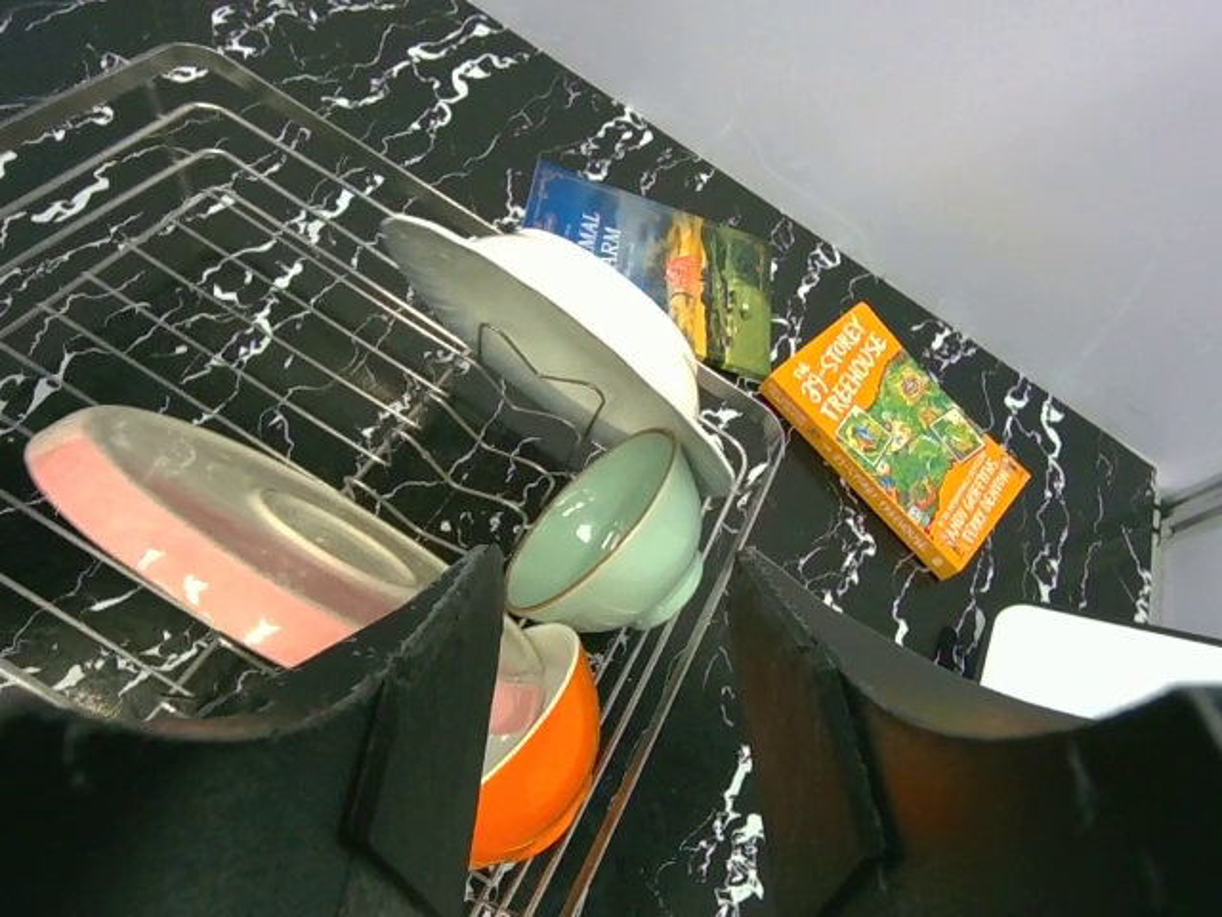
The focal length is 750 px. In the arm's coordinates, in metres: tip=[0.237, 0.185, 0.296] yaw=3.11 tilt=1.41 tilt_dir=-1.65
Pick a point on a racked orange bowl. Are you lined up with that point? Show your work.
Racked orange bowl: at (545, 767)
Spot straight below the gripper: (452, 776)
Error right in the image: about 0.020 m
Error up in the image: about -0.016 m
Image right, in the arm's axes = (cos(yaw), sin(yaw)) = (cos(3.11), sin(3.11)) = (-1.000, 0.032)
Image up, in the arm's axes = (-sin(yaw), cos(yaw)) = (-0.032, -1.000)
Move = error right * image right + error up * image up = 0.020 * (-1.000, 0.032) + (-0.016) * (-0.032, -1.000) = (-0.019, 0.017) m
Goal = tip + move = (0.237, 0.185) + (-0.019, 0.017) = (0.218, 0.202) m
Length of the move = sqrt((-0.019)^2 + 0.017^2) = 0.025 m
Lined up (within 0.02 m)? 0.025 >= 0.02, so no
